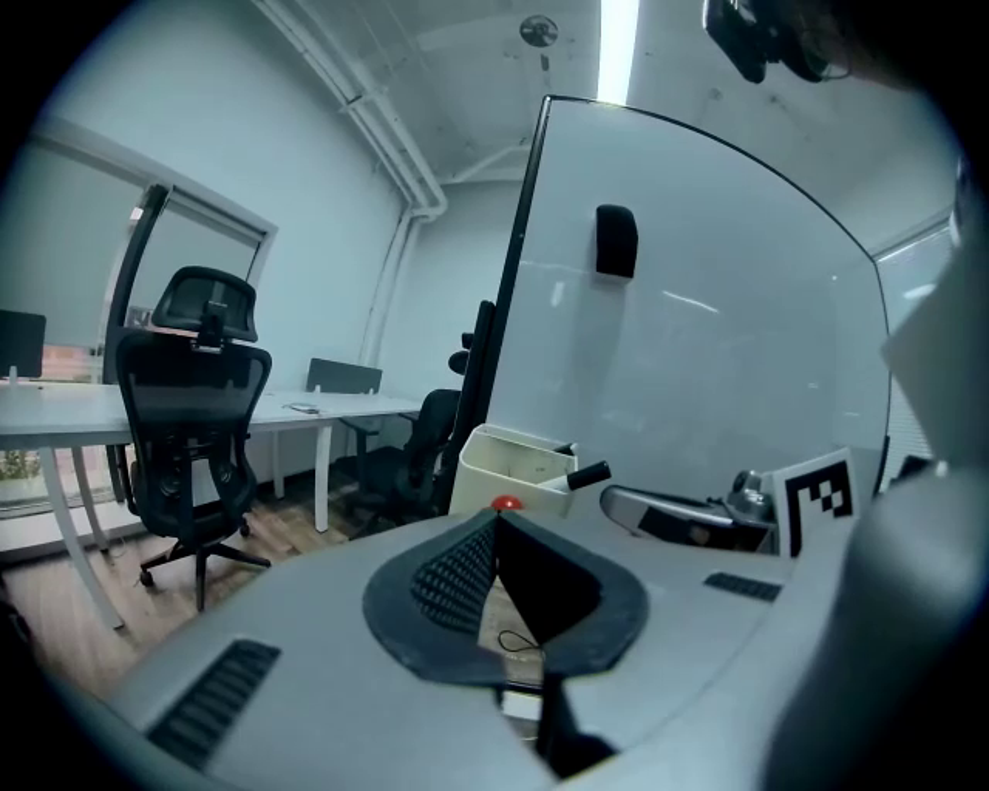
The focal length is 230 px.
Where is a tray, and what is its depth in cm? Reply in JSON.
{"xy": [504, 461], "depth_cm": 26.1}
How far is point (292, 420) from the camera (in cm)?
84.9
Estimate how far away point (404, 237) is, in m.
2.087
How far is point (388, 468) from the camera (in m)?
1.227
